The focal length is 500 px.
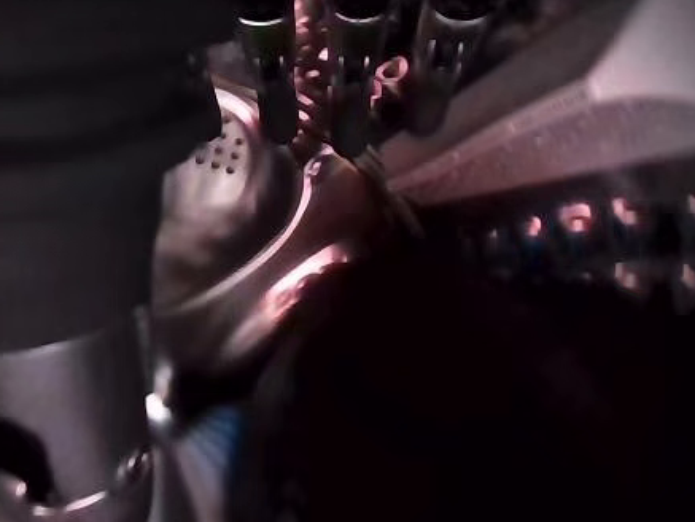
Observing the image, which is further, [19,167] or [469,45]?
[469,45]

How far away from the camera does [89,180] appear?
0.199 feet

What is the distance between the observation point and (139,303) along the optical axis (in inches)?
3.15

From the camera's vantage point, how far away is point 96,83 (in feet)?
0.185

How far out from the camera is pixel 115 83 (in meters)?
0.058

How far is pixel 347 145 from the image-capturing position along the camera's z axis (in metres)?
0.151

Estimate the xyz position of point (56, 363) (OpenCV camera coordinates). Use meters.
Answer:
(-0.046, 0.016, 0.074)

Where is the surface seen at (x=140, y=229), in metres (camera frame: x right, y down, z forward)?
(-0.031, -0.005, 0.073)

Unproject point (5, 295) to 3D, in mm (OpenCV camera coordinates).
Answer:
(-48, 5, 66)

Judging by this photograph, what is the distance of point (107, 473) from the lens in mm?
88

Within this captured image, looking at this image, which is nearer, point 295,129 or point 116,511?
point 116,511

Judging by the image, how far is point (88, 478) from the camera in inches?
3.41

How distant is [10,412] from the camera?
0.254 feet

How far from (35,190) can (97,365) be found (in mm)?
33

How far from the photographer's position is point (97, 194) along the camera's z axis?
0.205 ft

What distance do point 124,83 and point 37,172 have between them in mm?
15

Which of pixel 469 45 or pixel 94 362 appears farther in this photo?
pixel 469 45

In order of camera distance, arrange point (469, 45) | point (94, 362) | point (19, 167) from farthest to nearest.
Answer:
point (469, 45) > point (94, 362) > point (19, 167)

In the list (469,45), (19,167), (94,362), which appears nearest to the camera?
(19,167)

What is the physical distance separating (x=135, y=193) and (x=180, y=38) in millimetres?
21

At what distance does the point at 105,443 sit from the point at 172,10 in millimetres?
72

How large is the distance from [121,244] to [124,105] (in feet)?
0.068
